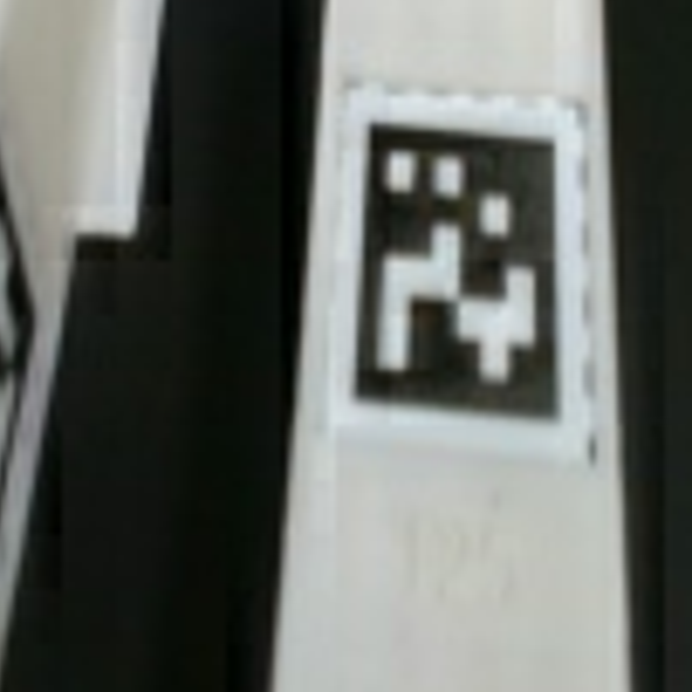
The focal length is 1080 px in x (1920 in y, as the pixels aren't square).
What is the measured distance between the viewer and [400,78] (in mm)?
117

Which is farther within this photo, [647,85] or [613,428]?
[647,85]

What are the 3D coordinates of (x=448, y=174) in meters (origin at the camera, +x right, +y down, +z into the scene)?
(0.011, -0.010, 0.112)

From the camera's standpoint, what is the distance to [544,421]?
4.00 inches

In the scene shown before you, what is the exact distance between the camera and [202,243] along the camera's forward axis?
0.148 m

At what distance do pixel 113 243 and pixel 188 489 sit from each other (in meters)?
0.025

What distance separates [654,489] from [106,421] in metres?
0.070

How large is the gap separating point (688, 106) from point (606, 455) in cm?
6.6

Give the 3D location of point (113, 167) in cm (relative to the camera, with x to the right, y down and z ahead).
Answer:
(-3.2, -1.4, 15.1)

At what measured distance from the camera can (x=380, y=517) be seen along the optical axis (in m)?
0.099

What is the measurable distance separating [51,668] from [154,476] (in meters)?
0.018

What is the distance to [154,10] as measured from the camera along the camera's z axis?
0.161 meters

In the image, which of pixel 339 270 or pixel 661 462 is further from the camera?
pixel 661 462

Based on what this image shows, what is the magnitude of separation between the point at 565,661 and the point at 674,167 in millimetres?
71

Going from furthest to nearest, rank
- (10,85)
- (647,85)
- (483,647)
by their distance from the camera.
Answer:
(647,85) > (10,85) > (483,647)

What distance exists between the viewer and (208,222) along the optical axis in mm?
149

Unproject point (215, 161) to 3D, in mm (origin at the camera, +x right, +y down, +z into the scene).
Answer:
(-18, -15, 153)

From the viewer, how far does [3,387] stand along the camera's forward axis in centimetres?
12.4

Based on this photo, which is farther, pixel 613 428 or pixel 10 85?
pixel 10 85

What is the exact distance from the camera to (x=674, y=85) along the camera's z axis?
0.514 ft

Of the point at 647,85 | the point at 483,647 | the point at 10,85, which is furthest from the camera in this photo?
the point at 647,85

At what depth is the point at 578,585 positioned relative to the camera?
96 millimetres
